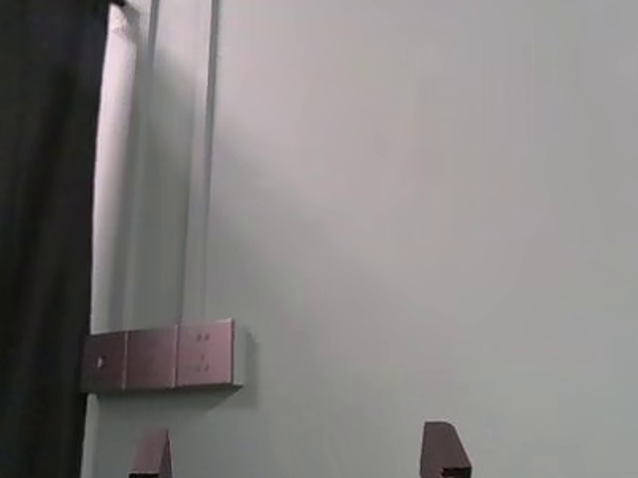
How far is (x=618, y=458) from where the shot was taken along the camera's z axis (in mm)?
663

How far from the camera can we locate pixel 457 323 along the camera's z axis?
75.7 cm

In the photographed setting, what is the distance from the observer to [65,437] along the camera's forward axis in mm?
856

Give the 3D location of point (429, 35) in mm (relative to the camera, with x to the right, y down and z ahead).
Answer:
(152, -283, 877)

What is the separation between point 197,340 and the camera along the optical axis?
83.1 centimetres

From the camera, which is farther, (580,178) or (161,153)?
(161,153)

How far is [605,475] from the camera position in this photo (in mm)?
662

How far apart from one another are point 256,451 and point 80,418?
0.28 meters

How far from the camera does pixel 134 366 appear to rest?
33.73 inches

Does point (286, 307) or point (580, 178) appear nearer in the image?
point (580, 178)

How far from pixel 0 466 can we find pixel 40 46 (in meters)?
0.64

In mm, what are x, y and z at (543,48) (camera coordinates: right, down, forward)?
(281, -241, 811)

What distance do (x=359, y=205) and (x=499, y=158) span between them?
0.18 meters

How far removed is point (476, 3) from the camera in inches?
33.90

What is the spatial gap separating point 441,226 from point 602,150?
0.655 ft

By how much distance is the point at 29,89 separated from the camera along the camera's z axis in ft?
3.09

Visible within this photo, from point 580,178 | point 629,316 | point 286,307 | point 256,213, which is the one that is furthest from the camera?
point 256,213

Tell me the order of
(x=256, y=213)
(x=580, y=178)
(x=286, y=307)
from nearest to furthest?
(x=580, y=178) → (x=286, y=307) → (x=256, y=213)

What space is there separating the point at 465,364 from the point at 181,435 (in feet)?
1.28

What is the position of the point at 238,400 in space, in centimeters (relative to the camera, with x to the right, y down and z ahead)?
(-10.7, 21.4, 83.0)

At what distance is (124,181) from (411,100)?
18.81 inches

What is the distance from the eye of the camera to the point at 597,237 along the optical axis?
72.9 centimetres

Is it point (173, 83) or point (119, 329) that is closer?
point (119, 329)
